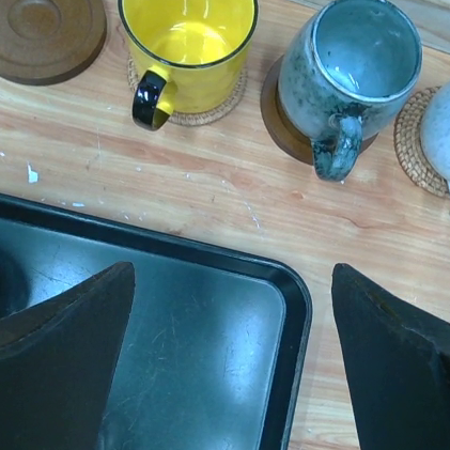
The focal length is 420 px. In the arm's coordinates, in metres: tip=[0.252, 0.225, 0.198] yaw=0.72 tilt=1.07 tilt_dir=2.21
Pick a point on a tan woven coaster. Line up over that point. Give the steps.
Tan woven coaster: at (182, 119)
Going straight down, the gripper lands at: (205, 290)
Gap right in the picture ≈ -0.023 m
Gap up in the picture ≈ 0.138 m
Picture right, in the arm's axes = (cos(yaw), sin(yaw)) = (cos(0.72), sin(0.72)) = (0.752, 0.659)
Picture up, in the arm's axes = (-sin(yaw), cos(yaw)) = (-0.659, 0.752)
Move = gap right × picture right + gap up × picture up = -0.023 × (0.752, 0.659) + 0.138 × (-0.659, 0.752) = (-0.108, 0.089) m
Target = tip + move = (0.252, 0.225) + (-0.108, 0.089) = (0.144, 0.314) m
Distance to move = √((-0.108)² + 0.089²) = 0.140 m
Lined up before the move (within 0.02 m)? 0.140 ≥ 0.02, so no
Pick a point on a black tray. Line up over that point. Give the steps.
Black tray: at (203, 394)
Going straight down, the gripper lands at: (205, 290)
Gap right in the picture ≈ 0.000 m
Gap up in the picture ≈ -0.079 m
Picture right, in the arm's axes = (cos(yaw), sin(yaw)) = (cos(0.72), sin(0.72)) = (0.752, 0.659)
Picture up, in the arm's axes = (-sin(yaw), cos(yaw)) = (-0.659, 0.752)
Move = gap right × picture right + gap up × picture up = 0.000 × (0.752, 0.659) + (-0.079) × (-0.659, 0.752) = (0.052, -0.059) m
Target = tip + move = (0.252, 0.225) + (0.052, -0.059) = (0.304, 0.166) m
Distance to move = √(0.052² + (-0.059)²) = 0.079 m
Lined up before the move (within 0.02 m)? 0.079 ≥ 0.02, so no
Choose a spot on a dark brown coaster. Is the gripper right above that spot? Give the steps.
Dark brown coaster: at (32, 20)
Going straight down, the gripper lands at: (205, 290)
Gap right in the picture ≈ -0.145 m
Gap up in the picture ≈ 0.214 m
Picture right, in the arm's axes = (cos(yaw), sin(yaw)) = (cos(0.72), sin(0.72)) = (0.752, 0.659)
Picture up, in the arm's axes = (-sin(yaw), cos(yaw)) = (-0.659, 0.752)
Move = gap right × picture right + gap up × picture up = -0.145 × (0.752, 0.659) + 0.214 × (-0.659, 0.752) = (-0.250, 0.065) m
Target = tip + move = (0.252, 0.225) + (-0.250, 0.065) = (0.002, 0.290) m
Distance to move = √((-0.250)² + 0.065²) = 0.258 m
Lined up (within 0.02 m)? 0.258 ≥ 0.02, so no
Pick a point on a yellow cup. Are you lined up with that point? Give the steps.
Yellow cup: at (189, 17)
Going straight down, the gripper lands at: (205, 290)
Gap right in the picture ≈ -0.019 m
Gap up in the picture ≈ 0.208 m
Picture right, in the arm's axes = (cos(yaw), sin(yaw)) = (cos(0.72), sin(0.72)) = (0.752, 0.659)
Picture up, in the arm's axes = (-sin(yaw), cos(yaw)) = (-0.659, 0.752)
Move = gap right × picture right + gap up × picture up = -0.019 × (0.752, 0.659) + 0.208 × (-0.659, 0.752) = (-0.151, 0.144) m
Target = tip + move = (0.252, 0.225) + (-0.151, 0.144) = (0.101, 0.369) m
Distance to move = √((-0.151)² + 0.144²) = 0.209 m
Lined up (within 0.02 m)? 0.209 ≥ 0.02, so no
